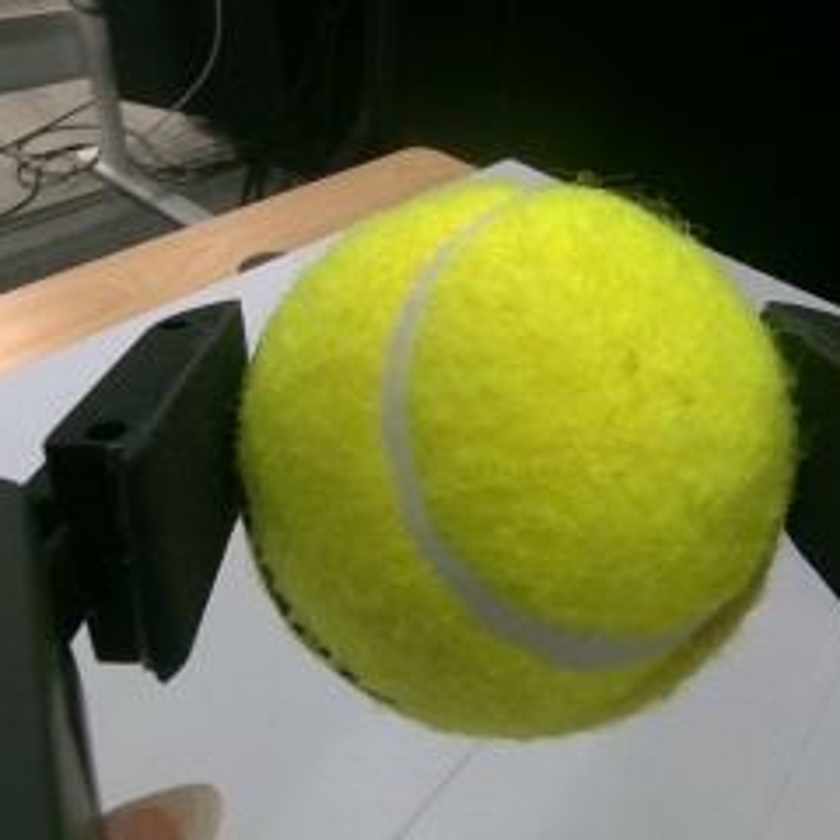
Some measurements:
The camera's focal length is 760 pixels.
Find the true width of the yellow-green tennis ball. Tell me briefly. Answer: Around 5.3 cm across.
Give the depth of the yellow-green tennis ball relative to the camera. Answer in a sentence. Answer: The camera is 6.0 cm from the yellow-green tennis ball.
